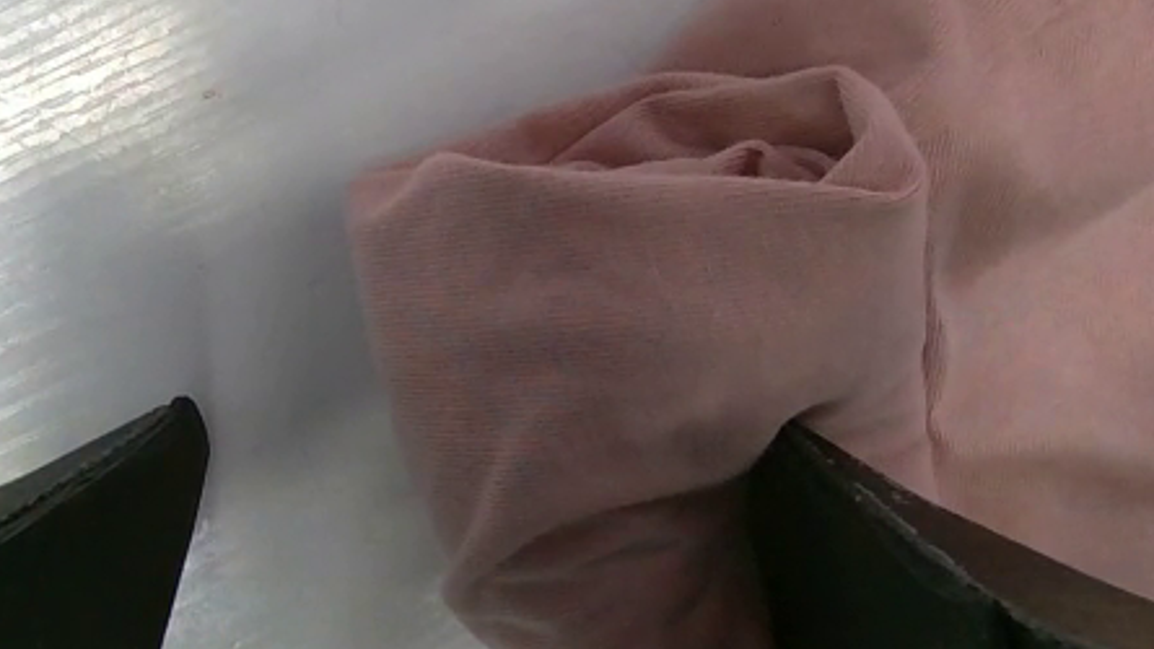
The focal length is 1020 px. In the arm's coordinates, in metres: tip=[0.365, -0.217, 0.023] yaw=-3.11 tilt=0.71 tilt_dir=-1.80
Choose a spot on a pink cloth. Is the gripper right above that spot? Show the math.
Pink cloth: pixel (973, 190)
Spot straight below the gripper: (471, 433)
Error right in the picture ≈ 0.073 m
Error up in the picture ≈ 0.036 m
Picture right, in the arm's axes = (cos(yaw), sin(yaw)) = (cos(-3.11), sin(-3.11)) = (-1.000, -0.032)
Picture up, in the arm's axes = (-sin(yaw), cos(yaw)) = (0.032, -1.000)
Move = error right · picture right + error up · picture up = 0.073 · (-1.000, -0.032) + 0.036 · (0.032, -1.000) = (-0.072, -0.038) m
Goal = tip + move = (0.365, -0.217) + (-0.072, -0.038) = (0.293, -0.255) m
Distance to move = √((-0.072)² + (-0.038)²) = 0.081 m
Lined up (within 0.02 m)? 0.081 ≥ 0.02, so no
